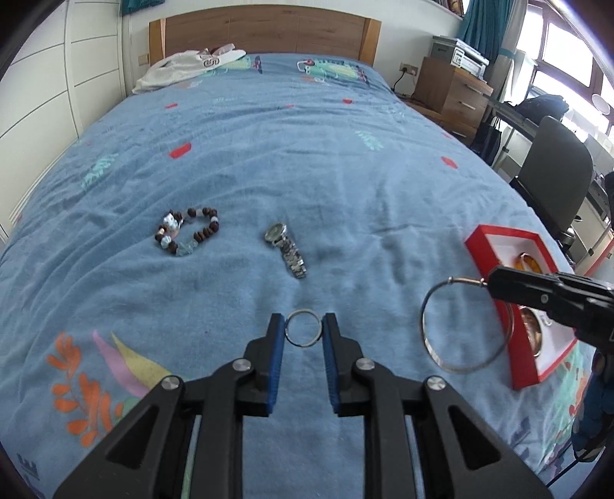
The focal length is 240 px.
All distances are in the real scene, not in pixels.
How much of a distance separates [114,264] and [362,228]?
26.3 centimetres

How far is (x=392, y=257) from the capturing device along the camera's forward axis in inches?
8.91

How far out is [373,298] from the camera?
197mm

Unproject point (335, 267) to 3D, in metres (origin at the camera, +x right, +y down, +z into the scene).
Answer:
(0.028, 0.009, 0.213)

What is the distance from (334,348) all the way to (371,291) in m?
0.122

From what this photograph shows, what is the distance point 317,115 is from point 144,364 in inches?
21.58

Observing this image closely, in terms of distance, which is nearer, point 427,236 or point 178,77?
point 427,236

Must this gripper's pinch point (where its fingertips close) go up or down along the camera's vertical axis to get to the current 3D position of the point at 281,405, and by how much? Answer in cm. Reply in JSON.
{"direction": "down", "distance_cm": 6.7}

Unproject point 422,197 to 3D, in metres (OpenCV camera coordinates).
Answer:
(0.171, -0.087, 0.302)

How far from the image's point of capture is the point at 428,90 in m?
1.295

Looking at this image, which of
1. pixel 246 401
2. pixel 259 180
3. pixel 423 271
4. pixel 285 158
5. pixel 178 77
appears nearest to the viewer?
pixel 246 401

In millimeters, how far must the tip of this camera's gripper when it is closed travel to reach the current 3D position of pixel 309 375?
55

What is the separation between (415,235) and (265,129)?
1.038ft

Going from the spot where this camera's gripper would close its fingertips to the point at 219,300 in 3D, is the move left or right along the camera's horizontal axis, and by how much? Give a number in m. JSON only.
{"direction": "left", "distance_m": 0.068}

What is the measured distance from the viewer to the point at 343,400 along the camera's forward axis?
6.6 cm

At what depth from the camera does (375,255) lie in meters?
0.226

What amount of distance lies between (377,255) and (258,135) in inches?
11.31

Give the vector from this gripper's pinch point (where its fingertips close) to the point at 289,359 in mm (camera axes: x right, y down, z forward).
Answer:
(-10, 39, 30)

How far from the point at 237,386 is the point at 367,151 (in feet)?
1.327

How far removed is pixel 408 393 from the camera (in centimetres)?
6.5

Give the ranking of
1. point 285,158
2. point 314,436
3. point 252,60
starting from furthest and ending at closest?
point 252,60 → point 285,158 → point 314,436

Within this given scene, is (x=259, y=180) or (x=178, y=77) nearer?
(x=259, y=180)

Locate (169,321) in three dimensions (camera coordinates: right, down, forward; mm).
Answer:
(-107, 51, 162)

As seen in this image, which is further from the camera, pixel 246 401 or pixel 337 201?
pixel 337 201

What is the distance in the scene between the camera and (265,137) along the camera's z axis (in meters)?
0.353

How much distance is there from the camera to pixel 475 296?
0.669 ft

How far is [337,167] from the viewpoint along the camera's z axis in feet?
1.029
